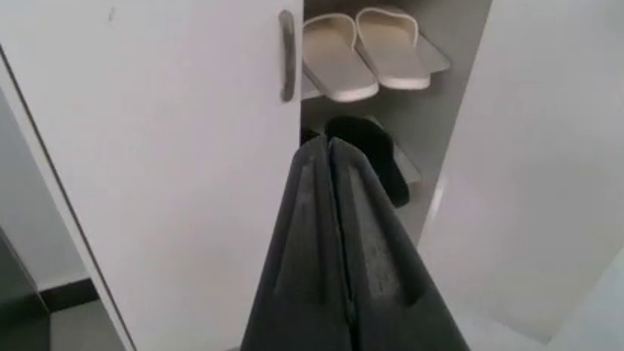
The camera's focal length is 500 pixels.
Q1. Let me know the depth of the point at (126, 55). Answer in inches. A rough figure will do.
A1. Close to 17 inches.

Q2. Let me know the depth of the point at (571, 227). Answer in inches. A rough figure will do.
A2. Close to 28 inches.

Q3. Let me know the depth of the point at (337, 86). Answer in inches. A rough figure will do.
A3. Close to 24 inches.

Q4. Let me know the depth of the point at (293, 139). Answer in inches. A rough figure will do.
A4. Close to 23 inches.

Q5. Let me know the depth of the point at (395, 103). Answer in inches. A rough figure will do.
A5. Close to 34 inches.

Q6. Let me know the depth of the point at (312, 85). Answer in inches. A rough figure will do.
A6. Close to 25 inches.

